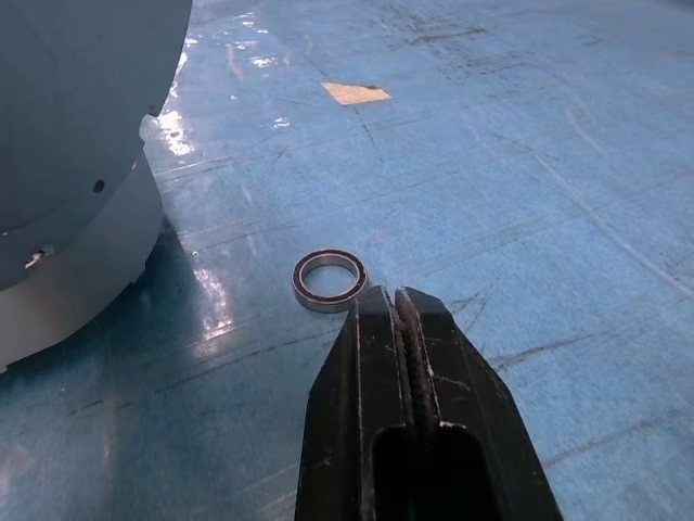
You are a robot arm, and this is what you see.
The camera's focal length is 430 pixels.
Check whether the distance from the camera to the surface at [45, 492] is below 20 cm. Yes
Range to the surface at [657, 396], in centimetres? 9.8 cm
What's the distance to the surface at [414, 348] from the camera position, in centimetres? 7.2 cm
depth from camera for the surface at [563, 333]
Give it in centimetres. 11.0 cm
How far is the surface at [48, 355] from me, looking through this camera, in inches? 4.2 in
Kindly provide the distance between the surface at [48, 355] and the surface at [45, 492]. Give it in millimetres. 34 mm
